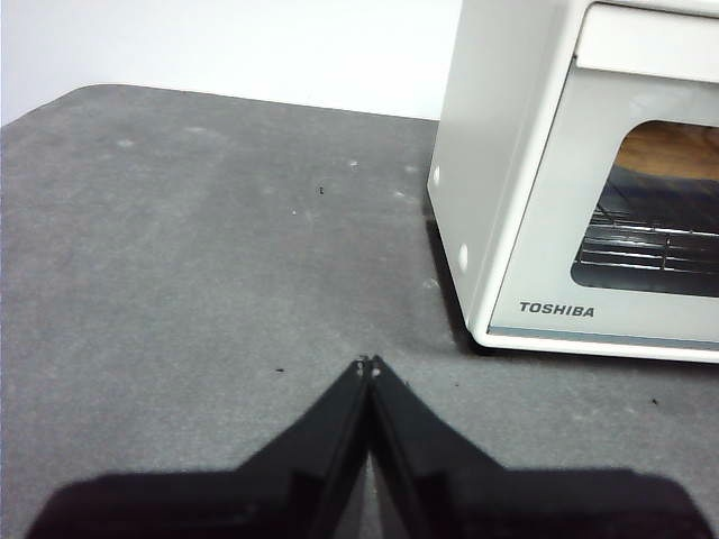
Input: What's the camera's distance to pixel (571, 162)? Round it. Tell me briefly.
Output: Depth: 0.22 m.
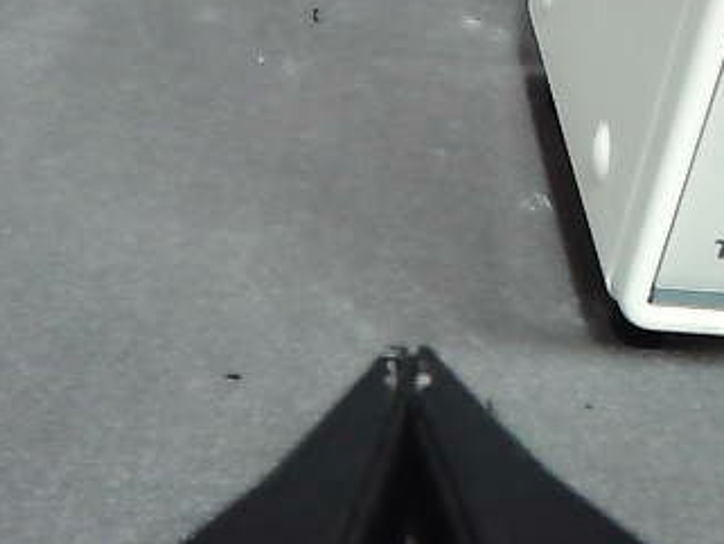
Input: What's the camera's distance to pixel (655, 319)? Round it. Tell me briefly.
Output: Depth: 0.28 m.
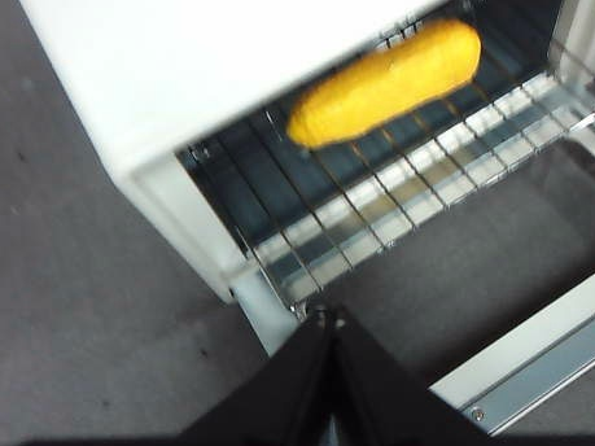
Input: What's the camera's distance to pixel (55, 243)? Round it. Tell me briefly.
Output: Depth: 0.49 m.
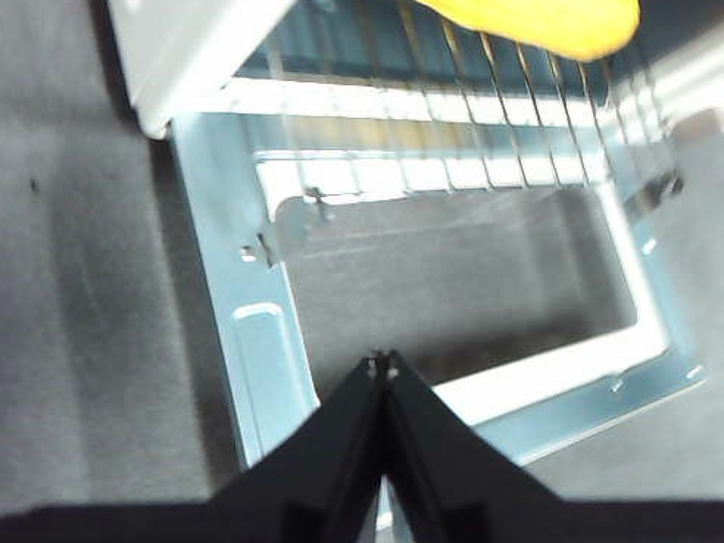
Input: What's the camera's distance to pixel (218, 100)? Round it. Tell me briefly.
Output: Depth: 0.25 m.
